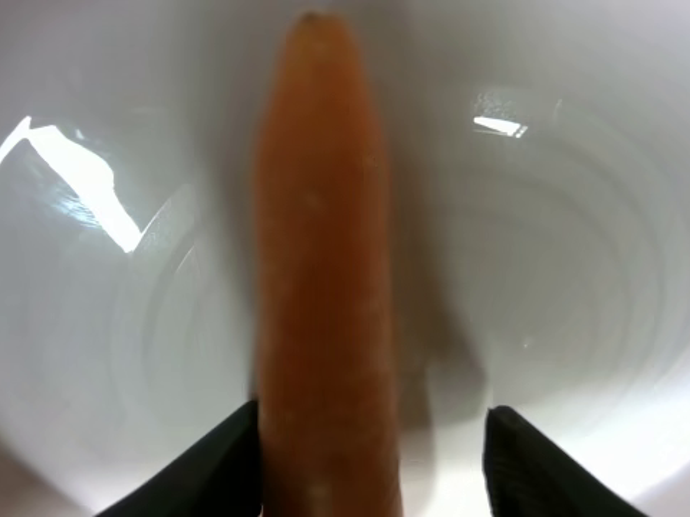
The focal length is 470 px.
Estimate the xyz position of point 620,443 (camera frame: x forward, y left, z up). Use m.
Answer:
(0.111, -0.069, -0.046)

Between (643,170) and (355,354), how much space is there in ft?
0.19

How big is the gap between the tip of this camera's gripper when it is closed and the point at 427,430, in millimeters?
14

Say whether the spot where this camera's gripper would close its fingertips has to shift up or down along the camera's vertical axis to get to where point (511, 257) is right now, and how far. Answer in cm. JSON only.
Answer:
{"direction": "up", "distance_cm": 3.4}

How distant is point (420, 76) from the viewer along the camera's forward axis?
0.213 ft

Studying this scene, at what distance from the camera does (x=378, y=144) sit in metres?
0.07

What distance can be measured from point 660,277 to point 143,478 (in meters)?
0.12

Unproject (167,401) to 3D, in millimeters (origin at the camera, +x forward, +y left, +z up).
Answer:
(92, 34, -27)

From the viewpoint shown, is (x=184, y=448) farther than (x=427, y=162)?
Yes

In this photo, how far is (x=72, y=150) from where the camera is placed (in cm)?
6.7

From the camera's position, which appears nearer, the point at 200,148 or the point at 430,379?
the point at 200,148

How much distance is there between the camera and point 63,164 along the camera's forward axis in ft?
0.22

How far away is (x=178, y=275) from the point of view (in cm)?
7.7

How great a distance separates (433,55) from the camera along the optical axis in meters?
0.06

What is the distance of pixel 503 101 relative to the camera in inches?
2.63

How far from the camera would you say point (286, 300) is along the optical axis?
0.08m

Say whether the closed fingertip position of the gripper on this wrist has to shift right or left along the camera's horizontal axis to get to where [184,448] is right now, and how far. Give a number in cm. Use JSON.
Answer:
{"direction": "left", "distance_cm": 3.9}

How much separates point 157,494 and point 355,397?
3.4cm

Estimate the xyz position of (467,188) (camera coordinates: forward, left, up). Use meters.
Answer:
(0.074, -0.020, 0.011)

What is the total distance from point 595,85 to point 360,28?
1.40 inches

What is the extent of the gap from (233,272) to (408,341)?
35 mm

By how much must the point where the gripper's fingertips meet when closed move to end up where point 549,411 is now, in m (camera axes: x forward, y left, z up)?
(0.009, -0.041, -0.001)

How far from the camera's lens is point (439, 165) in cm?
7.2
